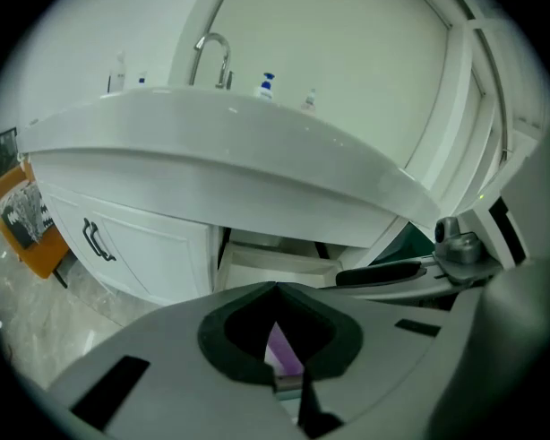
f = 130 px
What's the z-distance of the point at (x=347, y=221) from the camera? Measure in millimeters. 184 mm
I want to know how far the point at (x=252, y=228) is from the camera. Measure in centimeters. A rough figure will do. 18 cm
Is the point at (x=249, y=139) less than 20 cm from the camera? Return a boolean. true
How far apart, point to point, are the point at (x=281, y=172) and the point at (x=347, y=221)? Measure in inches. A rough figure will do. 5 in
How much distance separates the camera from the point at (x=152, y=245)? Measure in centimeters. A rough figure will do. 19 cm
